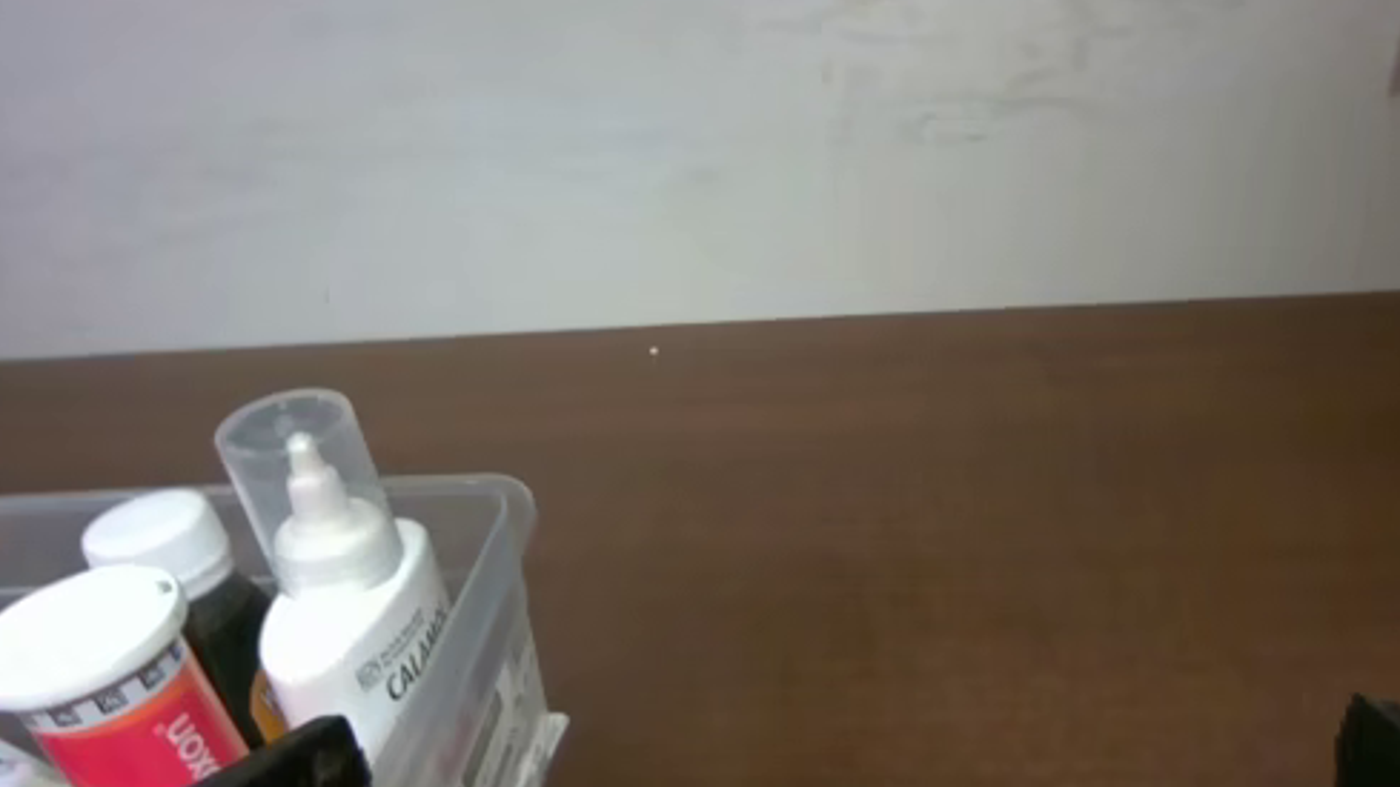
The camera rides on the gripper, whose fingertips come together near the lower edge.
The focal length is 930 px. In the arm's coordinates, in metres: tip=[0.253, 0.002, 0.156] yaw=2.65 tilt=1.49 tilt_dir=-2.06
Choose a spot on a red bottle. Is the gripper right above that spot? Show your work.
Red bottle: pixel (101, 702)
Spot straight below the gripper: below the image
Gap right in the image: about -0.133 m
Gap up in the image: about 0.055 m
Image right, in the arm's axes = (cos(yaw), sin(yaw)) = (cos(2.65), sin(2.65)) = (-0.882, 0.472)
Image up, in the arm's axes = (-sin(yaw), cos(yaw)) = (-0.472, -0.882)
Move = gap right * image right + gap up * image up = -0.133 * (-0.882, 0.472) + 0.055 * (-0.472, -0.882) = (0.091, -0.111) m
Target = tip + move = (0.253, 0.002) + (0.091, -0.111) = (0.344, -0.109) m
Distance to move = sqrt(0.091^2 + (-0.111)^2) = 0.144 m
Lined up (within 0.02 m)? 0.144 >= 0.02, so no
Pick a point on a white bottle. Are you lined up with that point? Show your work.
White bottle: pixel (350, 628)
Spot straight below the gripper: below the image
Gap right in the image: about -0.118 m
Gap up in the image: about 0.107 m
Image right, in the arm's axes = (cos(yaw), sin(yaw)) = (cos(2.65), sin(2.65)) = (-0.882, 0.472)
Image up, in the arm's axes = (-sin(yaw), cos(yaw)) = (-0.472, -0.882)
Move = gap right * image right + gap up * image up = -0.118 * (-0.882, 0.472) + 0.107 * (-0.472, -0.882) = (0.054, -0.150) m
Target = tip + move = (0.253, 0.002) + (0.054, -0.150) = (0.307, -0.148) m
Distance to move = sqrt(0.054^2 + (-0.150)^2) = 0.159 m
Lined up (within 0.02 m)? 0.159 >= 0.02, so no
